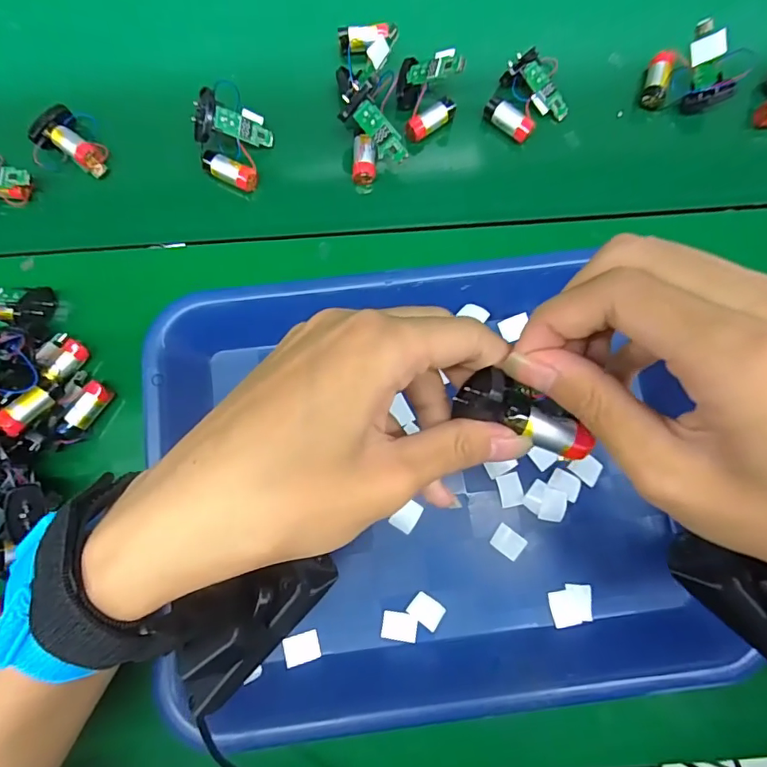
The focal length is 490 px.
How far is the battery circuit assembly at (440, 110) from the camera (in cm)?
34.1
